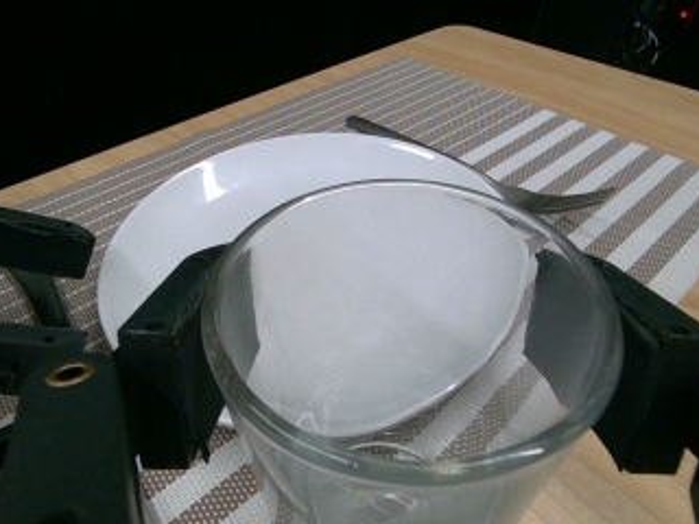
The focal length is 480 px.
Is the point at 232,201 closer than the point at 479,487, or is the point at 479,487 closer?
the point at 479,487

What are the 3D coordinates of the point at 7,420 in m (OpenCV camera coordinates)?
(-0.132, 0.061, 0.182)

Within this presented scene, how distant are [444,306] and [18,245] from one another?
16.0 centimetres

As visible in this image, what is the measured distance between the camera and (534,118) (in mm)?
353

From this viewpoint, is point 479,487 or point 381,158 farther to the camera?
point 381,158

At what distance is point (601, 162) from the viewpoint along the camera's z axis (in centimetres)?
30.8

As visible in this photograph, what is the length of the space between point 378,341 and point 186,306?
7.1 cm

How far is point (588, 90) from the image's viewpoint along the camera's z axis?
38.5 cm

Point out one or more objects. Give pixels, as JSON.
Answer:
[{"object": "clear drinking glass", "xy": [403, 361]}]

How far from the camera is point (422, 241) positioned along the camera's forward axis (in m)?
0.115

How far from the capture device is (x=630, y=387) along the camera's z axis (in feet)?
0.242

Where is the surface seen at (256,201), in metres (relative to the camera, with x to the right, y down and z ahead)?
(-0.054, -0.035, 0.277)

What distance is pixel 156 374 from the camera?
0.229 feet

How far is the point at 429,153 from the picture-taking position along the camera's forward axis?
11.12 inches

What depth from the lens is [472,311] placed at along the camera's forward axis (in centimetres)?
11.7

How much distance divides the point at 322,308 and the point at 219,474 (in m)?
0.088

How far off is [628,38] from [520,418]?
1686mm

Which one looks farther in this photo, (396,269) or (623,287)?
(396,269)
